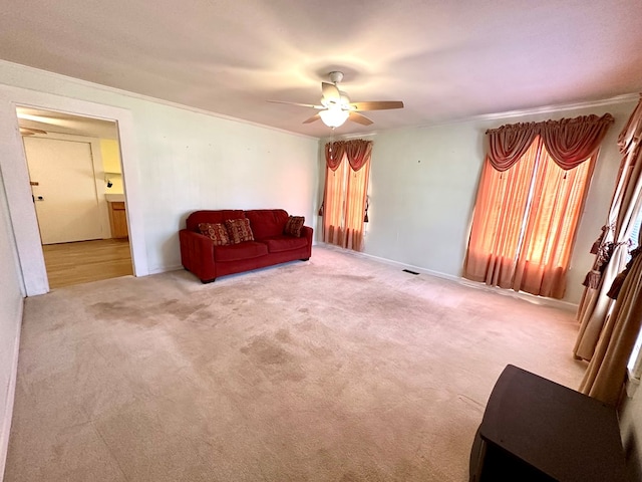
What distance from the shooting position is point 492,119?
11.7ft

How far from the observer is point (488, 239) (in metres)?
3.71

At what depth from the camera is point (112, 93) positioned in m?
3.21

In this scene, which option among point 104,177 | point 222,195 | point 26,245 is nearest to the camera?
point 26,245

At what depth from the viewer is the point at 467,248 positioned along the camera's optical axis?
13.0ft

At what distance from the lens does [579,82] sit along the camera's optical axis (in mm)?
2381

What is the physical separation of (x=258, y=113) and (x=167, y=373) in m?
3.56

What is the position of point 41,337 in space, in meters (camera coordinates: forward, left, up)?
(2.23, 2.40, -0.83)

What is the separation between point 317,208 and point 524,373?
5062 millimetres

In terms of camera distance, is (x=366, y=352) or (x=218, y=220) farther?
(x=218, y=220)

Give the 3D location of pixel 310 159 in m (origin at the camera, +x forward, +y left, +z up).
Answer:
(5.72, 0.23, 1.80)

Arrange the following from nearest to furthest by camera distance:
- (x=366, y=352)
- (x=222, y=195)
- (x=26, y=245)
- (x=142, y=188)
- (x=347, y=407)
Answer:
(x=347, y=407) < (x=366, y=352) < (x=26, y=245) < (x=142, y=188) < (x=222, y=195)

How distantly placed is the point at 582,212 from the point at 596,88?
4.24 feet

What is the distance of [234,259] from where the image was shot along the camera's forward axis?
373 cm

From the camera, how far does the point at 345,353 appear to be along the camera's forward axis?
7.30ft

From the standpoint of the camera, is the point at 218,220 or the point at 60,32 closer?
the point at 60,32

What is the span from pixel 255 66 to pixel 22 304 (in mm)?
3441

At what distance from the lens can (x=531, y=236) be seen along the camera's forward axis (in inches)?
131

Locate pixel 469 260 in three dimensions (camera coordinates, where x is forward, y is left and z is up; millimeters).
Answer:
(3908, -2242, -294)

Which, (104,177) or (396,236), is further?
(104,177)

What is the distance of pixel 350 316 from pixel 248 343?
113 centimetres

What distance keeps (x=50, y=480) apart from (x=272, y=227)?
12.6 ft

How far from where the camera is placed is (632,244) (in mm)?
2156
